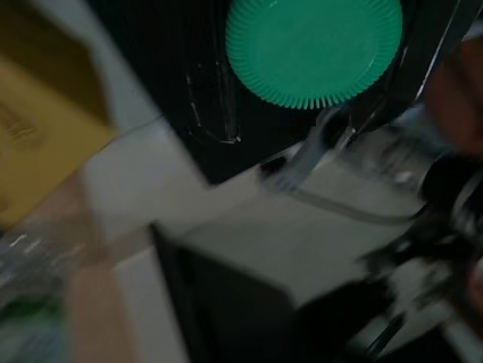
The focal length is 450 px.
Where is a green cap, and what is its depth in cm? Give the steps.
Position in the image: (314, 9)
Edge pixels: (228, 8), (400, 8)
Span in pixels = 400 - 228 = 172 px
True span ~ 2.6 cm
Distance from the camera = focal length * true span / span in pixels = 450 * 2.6 / 172 = 6.8 cm
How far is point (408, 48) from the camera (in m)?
0.07
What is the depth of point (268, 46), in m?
0.07
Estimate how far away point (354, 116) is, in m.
0.10
